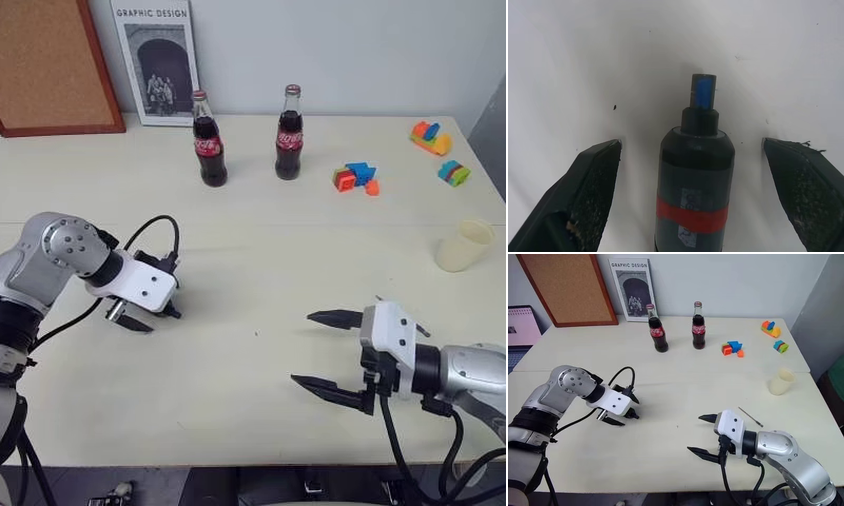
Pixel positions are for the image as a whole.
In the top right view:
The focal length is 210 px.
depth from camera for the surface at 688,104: 0.105 m
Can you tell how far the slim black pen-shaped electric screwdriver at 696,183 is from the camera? 0.081 m
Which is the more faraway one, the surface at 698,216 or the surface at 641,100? the surface at 641,100
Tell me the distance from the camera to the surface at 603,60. 0.108 m
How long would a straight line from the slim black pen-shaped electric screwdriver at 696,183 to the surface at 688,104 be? 0.041 m
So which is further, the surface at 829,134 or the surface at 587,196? the surface at 829,134
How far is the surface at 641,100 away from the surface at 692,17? 0.047 m
